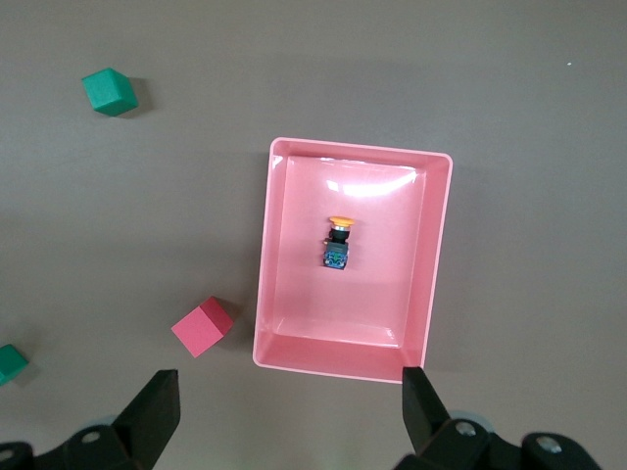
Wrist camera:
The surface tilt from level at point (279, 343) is 86°.
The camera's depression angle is 82°.
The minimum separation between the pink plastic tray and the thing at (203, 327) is 5.6 cm.
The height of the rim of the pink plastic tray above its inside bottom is 9.5 cm.
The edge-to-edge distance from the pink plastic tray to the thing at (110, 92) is 23.8 cm.
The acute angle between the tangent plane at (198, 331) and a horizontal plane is 3°.
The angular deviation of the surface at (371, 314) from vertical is 89°.
